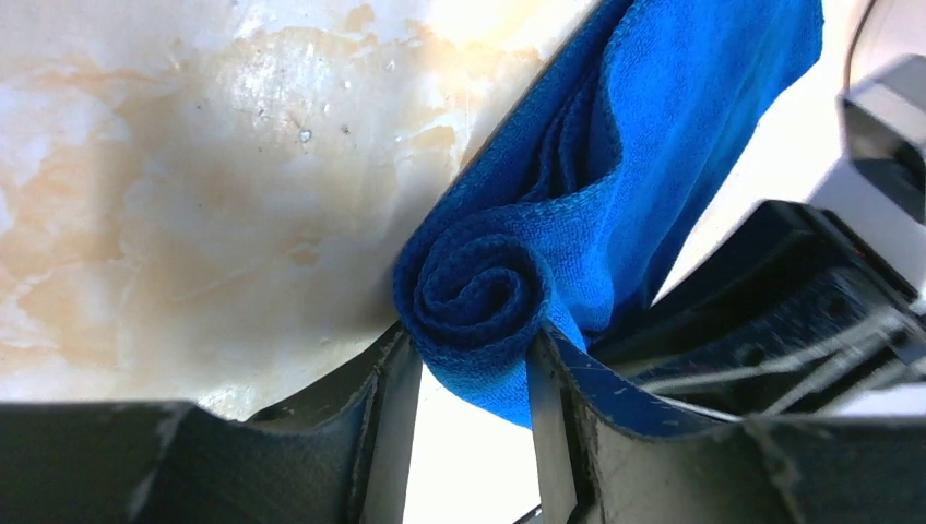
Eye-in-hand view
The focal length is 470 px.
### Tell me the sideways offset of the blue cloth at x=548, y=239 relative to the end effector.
2 centimeters to the right

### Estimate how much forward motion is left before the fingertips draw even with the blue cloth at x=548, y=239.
1 centimeter

